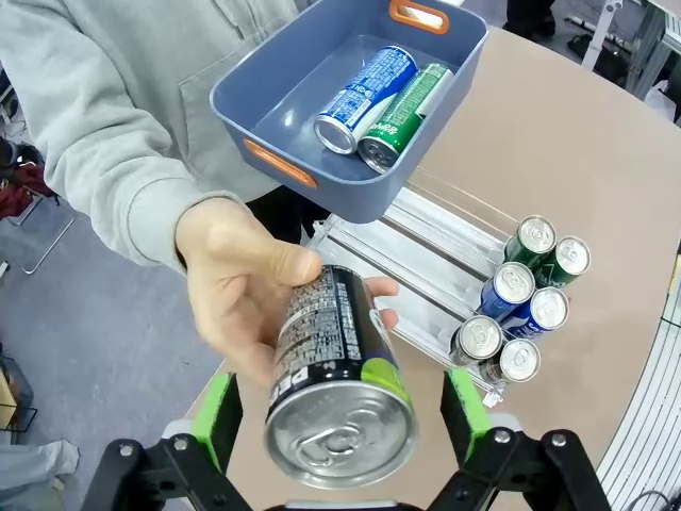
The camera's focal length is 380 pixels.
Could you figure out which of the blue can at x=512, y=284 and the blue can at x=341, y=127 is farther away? the blue can at x=512, y=284
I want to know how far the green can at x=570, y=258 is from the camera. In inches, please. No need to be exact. 17 inches
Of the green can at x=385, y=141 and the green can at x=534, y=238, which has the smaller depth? the green can at x=385, y=141
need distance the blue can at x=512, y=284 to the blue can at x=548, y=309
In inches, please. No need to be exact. 2 inches
